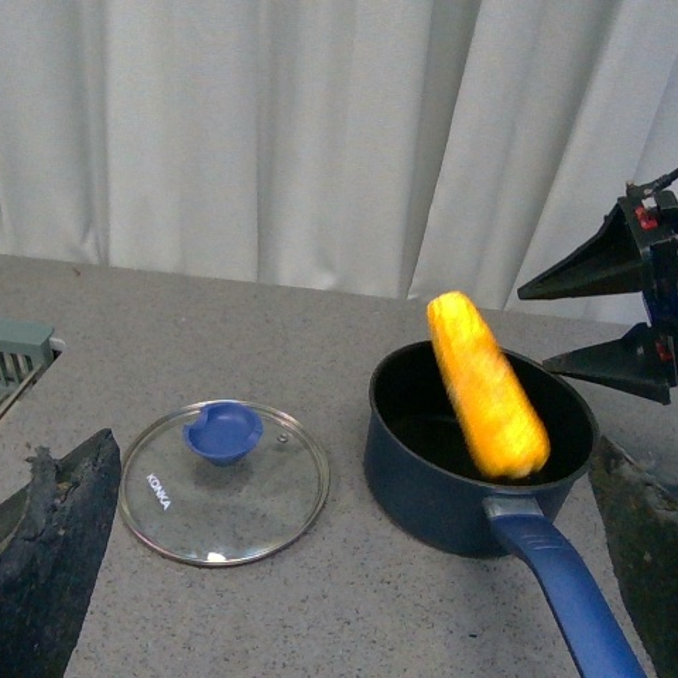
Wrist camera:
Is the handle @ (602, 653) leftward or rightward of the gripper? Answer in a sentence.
Aligning the TCP with the handle @ (602, 653) requires a shift to the right.
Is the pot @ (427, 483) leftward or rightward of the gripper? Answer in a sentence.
Aligning the TCP with the pot @ (427, 483) requires a shift to the right.
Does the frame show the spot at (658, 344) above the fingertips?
Yes.
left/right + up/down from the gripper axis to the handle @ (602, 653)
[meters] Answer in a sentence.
The alignment correction needed for the handle @ (602, 653) in the end effector's frame is 0.125 meters to the right and 0.174 meters down.
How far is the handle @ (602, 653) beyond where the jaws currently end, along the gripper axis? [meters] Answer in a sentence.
Ignoring sideways offset, the handle @ (602, 653) is ahead of the fingertips along the tool axis by 0.068 meters.
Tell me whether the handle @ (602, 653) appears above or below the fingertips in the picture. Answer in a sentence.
The handle @ (602, 653) appears below the fingertips in the picture.
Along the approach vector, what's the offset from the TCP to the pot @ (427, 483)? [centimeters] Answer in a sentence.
In the gripper's forward direction, the gap from the tips to the pot @ (427, 483) measures 20.4 centimeters.
